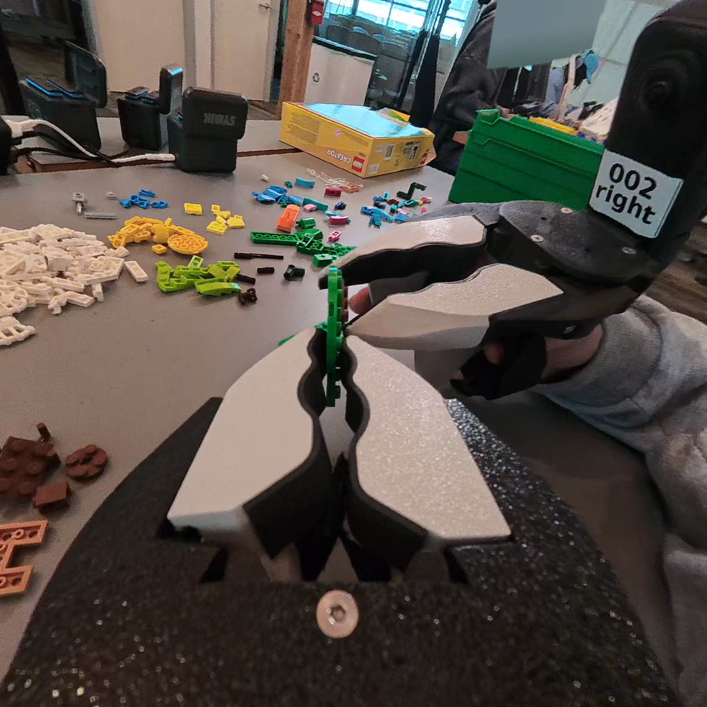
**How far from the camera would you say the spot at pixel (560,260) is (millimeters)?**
Approximately 165 millimeters.

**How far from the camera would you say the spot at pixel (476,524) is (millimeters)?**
Approximately 65 millimeters.

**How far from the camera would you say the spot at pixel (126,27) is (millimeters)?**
Approximately 3153 millimeters.

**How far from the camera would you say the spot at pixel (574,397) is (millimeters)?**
Approximately 251 millimeters.

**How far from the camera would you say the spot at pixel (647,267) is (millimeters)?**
Approximately 171 millimeters.

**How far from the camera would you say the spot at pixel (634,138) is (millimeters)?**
Approximately 163 millimeters.

